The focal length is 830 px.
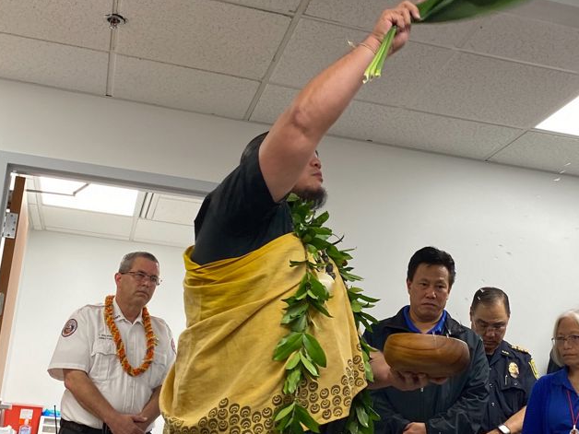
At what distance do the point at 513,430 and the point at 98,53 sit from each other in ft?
9.28

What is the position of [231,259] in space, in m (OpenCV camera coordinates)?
(-0.12, 0.09, 1.73)

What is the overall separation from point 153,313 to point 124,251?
33.2 inches

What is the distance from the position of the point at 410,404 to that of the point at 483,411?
33 cm

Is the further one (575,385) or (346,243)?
(346,243)

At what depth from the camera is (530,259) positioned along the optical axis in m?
5.26

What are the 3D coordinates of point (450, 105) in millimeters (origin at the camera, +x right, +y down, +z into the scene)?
(896, -621, 4588)

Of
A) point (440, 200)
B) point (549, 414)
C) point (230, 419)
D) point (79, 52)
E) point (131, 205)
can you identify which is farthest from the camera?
point (131, 205)

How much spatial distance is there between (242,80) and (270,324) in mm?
3013

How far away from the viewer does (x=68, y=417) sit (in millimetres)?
3924

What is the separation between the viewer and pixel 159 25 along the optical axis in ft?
13.2

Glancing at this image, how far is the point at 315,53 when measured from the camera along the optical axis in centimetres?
417

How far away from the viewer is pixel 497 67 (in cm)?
411

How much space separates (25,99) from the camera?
4.81m

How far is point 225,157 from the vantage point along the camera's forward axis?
16.3ft

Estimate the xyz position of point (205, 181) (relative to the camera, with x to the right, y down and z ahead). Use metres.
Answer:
(-0.48, -0.21, 4.90)

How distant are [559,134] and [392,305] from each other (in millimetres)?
1426

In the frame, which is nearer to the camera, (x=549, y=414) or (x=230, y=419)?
(x=230, y=419)

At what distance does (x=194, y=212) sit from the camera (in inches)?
286

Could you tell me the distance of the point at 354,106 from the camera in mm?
4711

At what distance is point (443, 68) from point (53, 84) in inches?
86.3

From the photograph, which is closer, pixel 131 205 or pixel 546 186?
pixel 546 186

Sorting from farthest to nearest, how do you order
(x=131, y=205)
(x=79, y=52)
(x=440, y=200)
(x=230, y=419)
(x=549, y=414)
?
(x=131, y=205)
(x=440, y=200)
(x=79, y=52)
(x=549, y=414)
(x=230, y=419)
